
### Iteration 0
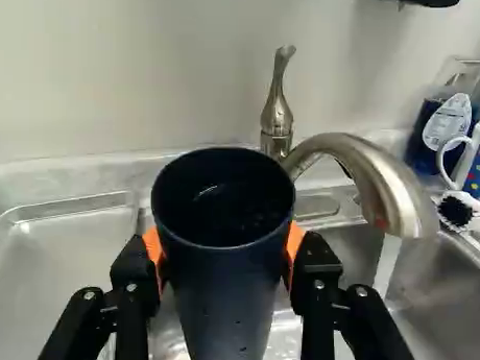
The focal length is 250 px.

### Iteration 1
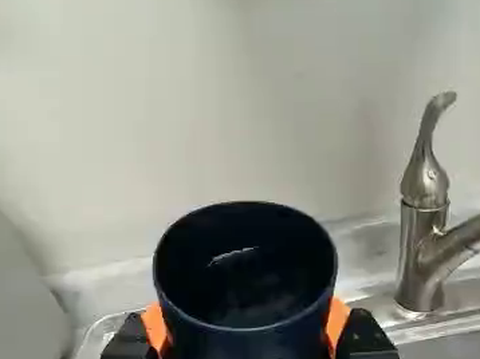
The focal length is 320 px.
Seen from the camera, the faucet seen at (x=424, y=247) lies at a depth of 34.8 cm.
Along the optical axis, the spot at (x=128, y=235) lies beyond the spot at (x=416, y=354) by 10.8 cm.
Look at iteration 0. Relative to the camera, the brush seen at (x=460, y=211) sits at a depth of 42.0 cm.
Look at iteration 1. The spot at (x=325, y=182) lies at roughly 46.0 cm from the camera.
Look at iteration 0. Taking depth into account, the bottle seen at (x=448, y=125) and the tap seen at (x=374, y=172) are 38.2 cm apart.
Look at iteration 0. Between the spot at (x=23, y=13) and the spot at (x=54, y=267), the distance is 38.0 cm.
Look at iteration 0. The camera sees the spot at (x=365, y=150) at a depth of 22.4 cm.
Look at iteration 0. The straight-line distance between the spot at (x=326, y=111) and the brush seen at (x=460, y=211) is 27.2 cm.
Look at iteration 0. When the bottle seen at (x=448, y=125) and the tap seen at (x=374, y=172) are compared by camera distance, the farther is the bottle.
